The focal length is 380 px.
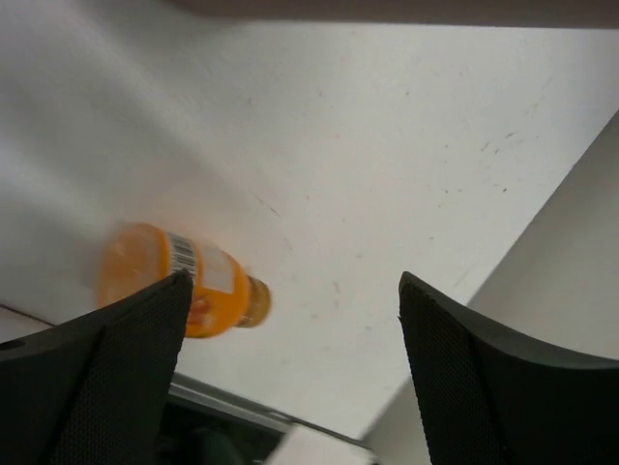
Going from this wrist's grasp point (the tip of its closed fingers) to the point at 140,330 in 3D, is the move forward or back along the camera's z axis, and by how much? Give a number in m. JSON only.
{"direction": "back", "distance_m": 0.043}

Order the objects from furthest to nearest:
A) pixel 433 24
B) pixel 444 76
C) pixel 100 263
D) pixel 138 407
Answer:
pixel 444 76, pixel 433 24, pixel 100 263, pixel 138 407

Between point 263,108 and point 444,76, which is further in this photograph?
point 444,76

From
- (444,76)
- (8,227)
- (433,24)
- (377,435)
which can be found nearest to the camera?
(8,227)

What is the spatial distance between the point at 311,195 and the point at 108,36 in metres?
0.176

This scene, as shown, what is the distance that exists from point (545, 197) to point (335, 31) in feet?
1.426

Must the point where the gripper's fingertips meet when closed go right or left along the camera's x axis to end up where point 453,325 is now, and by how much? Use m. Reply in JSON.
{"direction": "right", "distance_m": 0.041}

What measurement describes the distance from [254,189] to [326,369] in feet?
0.798

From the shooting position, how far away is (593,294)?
524 mm

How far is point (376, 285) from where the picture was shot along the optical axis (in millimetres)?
416

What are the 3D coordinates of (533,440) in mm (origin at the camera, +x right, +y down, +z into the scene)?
(37, 33, 61)

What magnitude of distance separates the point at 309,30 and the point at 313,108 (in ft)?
0.171

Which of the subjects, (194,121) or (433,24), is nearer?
(194,121)

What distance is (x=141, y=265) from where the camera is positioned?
22.3cm

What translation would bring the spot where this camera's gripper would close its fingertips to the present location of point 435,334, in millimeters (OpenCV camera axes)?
(41, 10, -46)

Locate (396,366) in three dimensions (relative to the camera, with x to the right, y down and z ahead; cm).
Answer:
(11.7, 17.4, 51.3)

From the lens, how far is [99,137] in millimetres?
220

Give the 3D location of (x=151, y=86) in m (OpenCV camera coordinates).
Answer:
(-0.094, -0.090, 0.223)

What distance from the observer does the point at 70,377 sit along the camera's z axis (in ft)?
0.250

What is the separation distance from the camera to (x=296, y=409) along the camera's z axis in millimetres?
433

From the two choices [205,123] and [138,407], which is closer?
[138,407]

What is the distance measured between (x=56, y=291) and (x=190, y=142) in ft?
0.423

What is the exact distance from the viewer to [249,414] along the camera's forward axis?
39.0 cm

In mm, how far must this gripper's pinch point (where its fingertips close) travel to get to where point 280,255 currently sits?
180

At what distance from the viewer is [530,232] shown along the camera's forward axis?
24.52 inches

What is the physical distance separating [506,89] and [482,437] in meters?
0.414

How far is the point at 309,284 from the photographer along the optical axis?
36.1 centimetres
